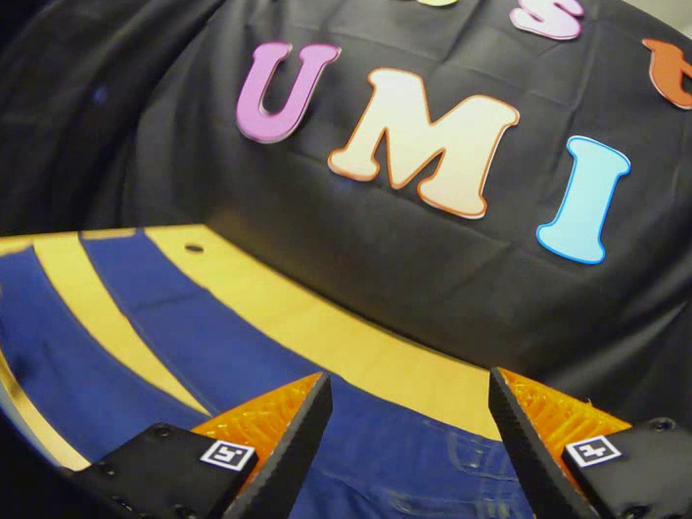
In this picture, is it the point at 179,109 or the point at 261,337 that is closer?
the point at 261,337

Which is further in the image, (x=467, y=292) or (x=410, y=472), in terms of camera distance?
(x=467, y=292)

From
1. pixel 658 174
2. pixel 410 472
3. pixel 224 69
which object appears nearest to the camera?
pixel 410 472

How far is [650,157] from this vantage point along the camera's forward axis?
0.429m

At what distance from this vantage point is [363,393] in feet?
1.482

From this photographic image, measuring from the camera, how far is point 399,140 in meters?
0.606

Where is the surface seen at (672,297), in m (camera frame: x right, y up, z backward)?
(0.794, -0.134, -0.451)

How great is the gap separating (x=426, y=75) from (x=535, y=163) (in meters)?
0.334

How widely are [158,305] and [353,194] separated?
1.520ft

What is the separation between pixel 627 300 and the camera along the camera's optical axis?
0.498 metres

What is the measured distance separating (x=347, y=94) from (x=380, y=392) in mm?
699

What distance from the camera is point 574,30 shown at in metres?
0.440

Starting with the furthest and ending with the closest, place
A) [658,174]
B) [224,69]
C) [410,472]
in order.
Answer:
[224,69], [658,174], [410,472]

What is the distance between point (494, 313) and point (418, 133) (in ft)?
1.525

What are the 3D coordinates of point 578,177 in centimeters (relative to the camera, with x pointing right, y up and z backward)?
(48.2, 19.3, -50.1)

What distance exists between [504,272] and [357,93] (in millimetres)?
556

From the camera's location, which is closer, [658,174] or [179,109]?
[658,174]

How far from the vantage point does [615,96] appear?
1.440ft

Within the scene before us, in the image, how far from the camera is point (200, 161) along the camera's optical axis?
78.9cm

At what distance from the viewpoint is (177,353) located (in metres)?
0.390

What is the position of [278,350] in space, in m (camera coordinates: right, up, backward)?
(-0.115, -0.166, -0.485)

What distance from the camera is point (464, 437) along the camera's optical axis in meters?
0.390

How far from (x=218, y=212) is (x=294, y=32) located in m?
0.590
